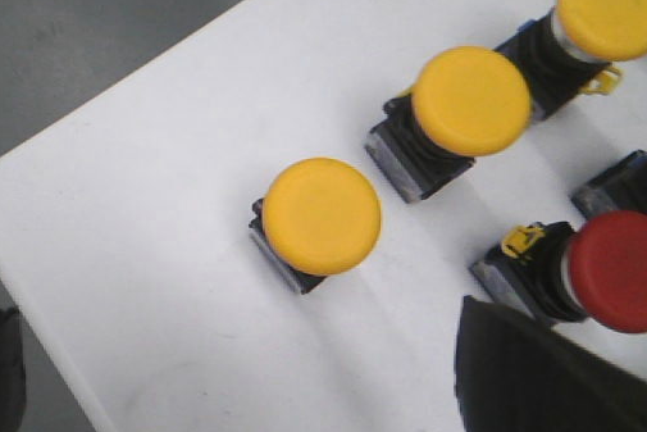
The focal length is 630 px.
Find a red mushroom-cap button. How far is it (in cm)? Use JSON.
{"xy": [610, 249], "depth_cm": 19.8}
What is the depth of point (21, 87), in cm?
110.2
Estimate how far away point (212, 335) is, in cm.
26.6
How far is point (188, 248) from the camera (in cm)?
27.3
